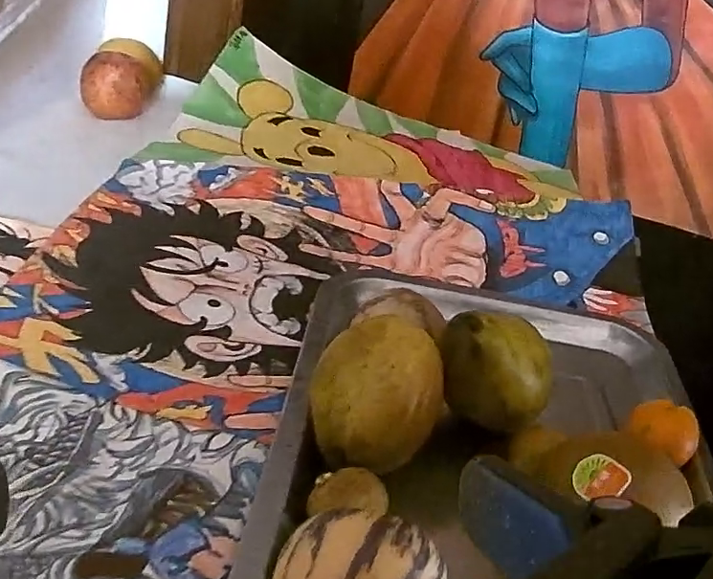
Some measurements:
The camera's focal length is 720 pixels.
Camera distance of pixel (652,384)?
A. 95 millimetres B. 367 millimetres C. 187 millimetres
B. 367 millimetres
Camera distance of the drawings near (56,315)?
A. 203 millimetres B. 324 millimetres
B. 324 millimetres
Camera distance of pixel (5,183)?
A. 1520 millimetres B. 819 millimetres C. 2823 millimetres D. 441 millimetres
D. 441 millimetres
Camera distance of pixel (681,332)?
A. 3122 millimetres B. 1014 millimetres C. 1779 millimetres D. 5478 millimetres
B. 1014 millimetres
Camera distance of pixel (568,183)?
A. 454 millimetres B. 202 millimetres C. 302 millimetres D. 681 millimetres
D. 681 millimetres
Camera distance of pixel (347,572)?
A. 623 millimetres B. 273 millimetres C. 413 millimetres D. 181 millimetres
D. 181 millimetres
